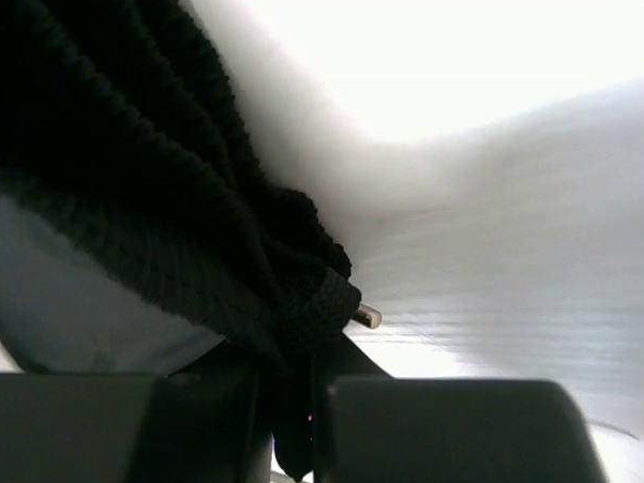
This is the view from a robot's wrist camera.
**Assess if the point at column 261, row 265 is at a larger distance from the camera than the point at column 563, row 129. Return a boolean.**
true

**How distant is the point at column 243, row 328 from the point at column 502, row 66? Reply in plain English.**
Estimated: 3.0 inches.

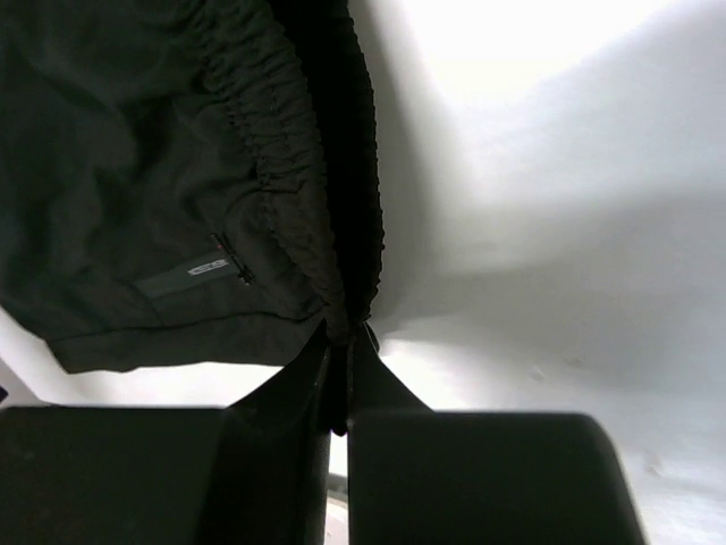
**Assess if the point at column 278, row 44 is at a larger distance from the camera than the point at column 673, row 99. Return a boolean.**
true

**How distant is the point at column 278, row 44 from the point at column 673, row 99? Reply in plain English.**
Estimated: 4.3 inches.

